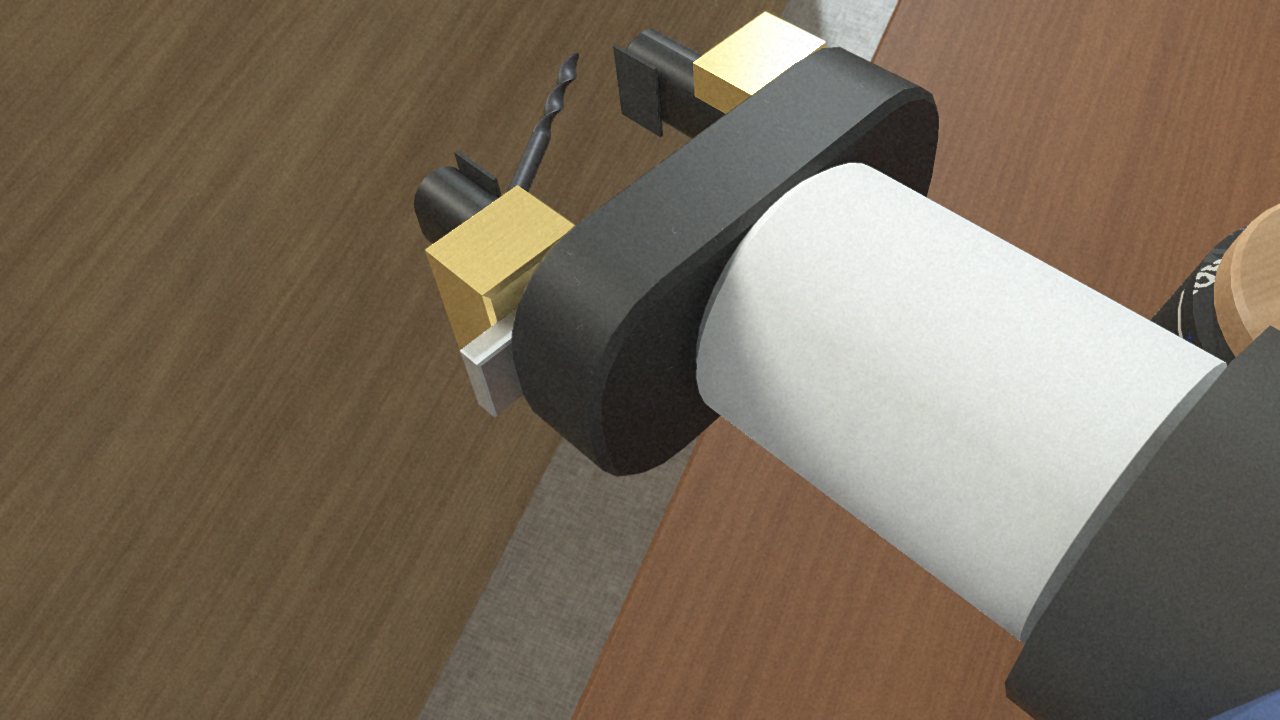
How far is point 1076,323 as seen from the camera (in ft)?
0.569

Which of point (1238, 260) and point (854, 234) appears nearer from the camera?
point (854, 234)

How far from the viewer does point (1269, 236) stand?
348 millimetres

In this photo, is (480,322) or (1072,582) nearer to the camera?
(1072,582)

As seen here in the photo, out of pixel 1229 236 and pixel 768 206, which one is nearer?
pixel 768 206

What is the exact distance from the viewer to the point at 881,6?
1685 millimetres

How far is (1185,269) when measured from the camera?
0.473 m

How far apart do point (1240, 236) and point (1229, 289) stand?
0.020 meters

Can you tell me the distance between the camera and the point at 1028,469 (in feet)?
0.543

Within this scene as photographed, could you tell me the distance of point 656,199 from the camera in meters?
0.202

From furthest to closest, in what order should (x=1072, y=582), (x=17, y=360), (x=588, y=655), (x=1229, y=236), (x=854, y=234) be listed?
(x=588, y=655)
(x=17, y=360)
(x=1229, y=236)
(x=854, y=234)
(x=1072, y=582)

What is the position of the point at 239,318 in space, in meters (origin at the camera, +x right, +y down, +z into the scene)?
(-0.202, -0.021, 0.552)

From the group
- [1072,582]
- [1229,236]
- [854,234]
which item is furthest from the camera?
[1229,236]

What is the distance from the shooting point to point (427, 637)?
1.114 metres

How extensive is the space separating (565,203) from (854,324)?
83.3cm

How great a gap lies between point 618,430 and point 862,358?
0.160 ft

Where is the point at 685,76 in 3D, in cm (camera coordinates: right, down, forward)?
(1.0, -6.5, 25.1)

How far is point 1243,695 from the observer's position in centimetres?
14.2

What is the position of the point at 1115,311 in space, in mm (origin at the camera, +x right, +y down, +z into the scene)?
(77, -8, 178)

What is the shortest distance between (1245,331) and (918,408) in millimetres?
214

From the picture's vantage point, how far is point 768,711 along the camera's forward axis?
388mm

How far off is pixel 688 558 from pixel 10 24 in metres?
0.294

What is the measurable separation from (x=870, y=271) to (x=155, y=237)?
1.229ft
